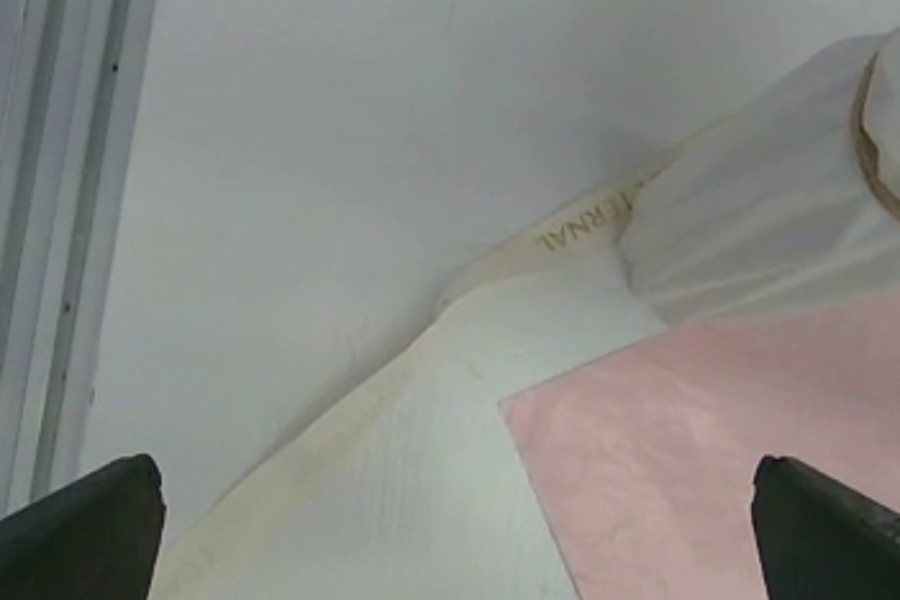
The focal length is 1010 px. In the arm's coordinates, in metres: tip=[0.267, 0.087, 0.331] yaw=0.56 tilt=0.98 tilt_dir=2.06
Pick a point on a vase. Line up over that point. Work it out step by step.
Vase: pixel (808, 201)
Going straight down, the gripper lands at: (389, 461)
Offset right in the picture: about 0.114 m
Offset up in the picture: about 0.076 m
Picture right, in the arm's axes = (cos(yaw), sin(yaw)) = (cos(0.56), sin(0.56)) = (0.847, 0.531)
Picture up, in the arm's axes = (-sin(yaw), cos(yaw)) = (-0.531, 0.847)
Move = offset right * picture right + offset up * picture up = 0.114 * (0.847, 0.531) + 0.076 * (-0.531, 0.847) = (0.056, 0.125) m
New position = tip + move = (0.267, 0.087) + (0.056, 0.125) = (0.323, 0.212) m
Distance to move = sqrt(0.056^2 + 0.125^2) = 0.137 m
Already lined up (within 0.02 m)? 0.137 >= 0.02, so no
